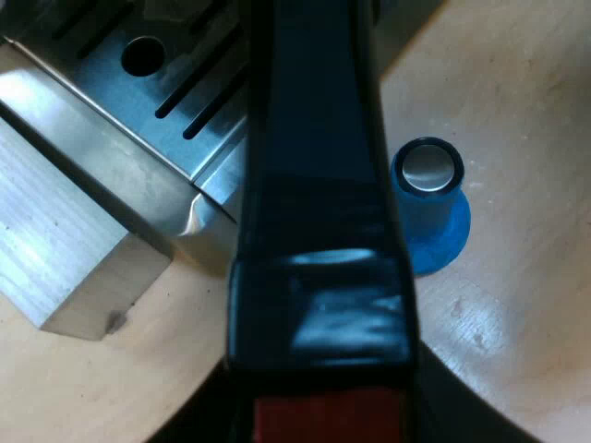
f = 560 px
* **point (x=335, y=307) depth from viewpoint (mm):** 76
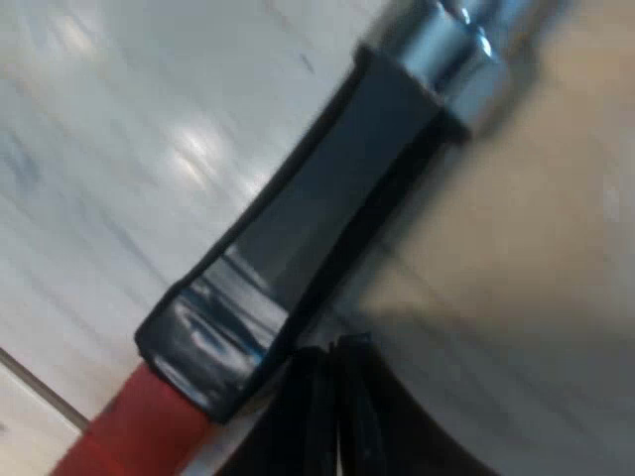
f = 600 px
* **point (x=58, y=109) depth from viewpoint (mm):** 138
